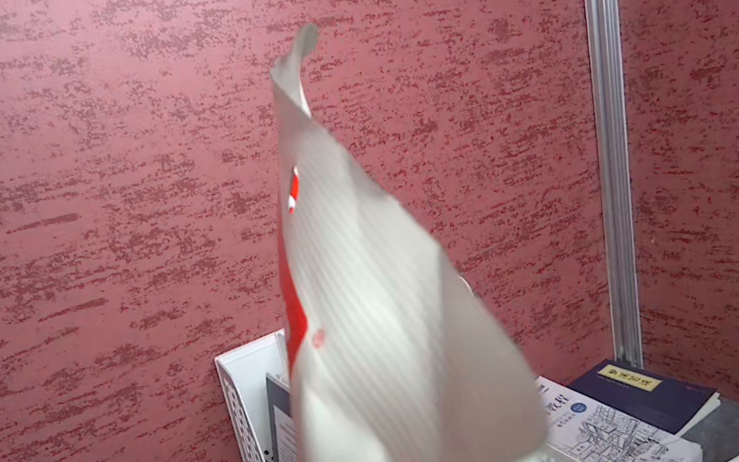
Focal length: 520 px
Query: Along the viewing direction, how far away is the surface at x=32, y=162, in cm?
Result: Its depth is about 48.4 centimetres.
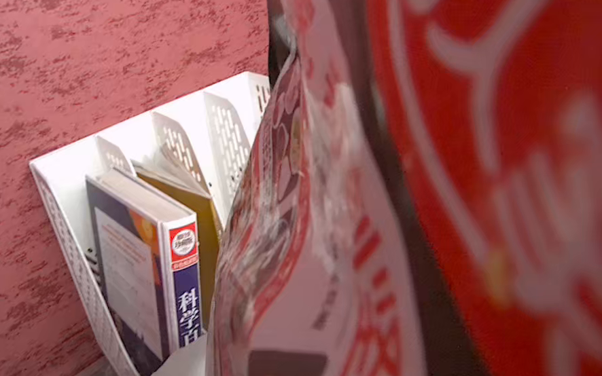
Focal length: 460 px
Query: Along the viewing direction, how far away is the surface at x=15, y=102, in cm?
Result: Its depth is about 46.2 centimetres.
